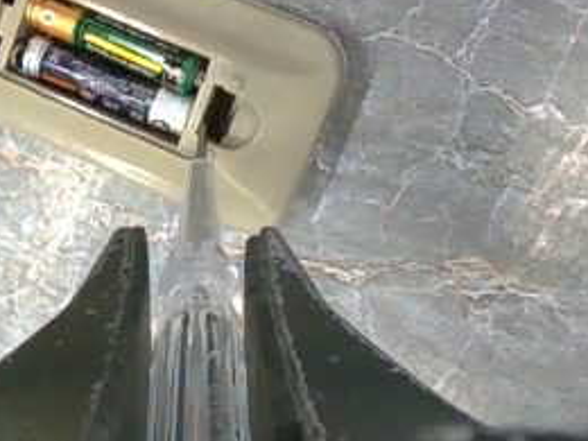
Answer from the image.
depth of the spot at (136, 191) = 0.242 m
direct distance the spot at (5, 340)–the spot at (136, 191) = 0.057 m
viewer distance to the spot at (485, 182) = 0.227 m
the spot at (365, 254) camera range = 0.235 m
sensor-to-spot at (356, 439) distance = 0.075 m
closer: the spot at (5, 340) or the spot at (182, 75) = the spot at (182, 75)
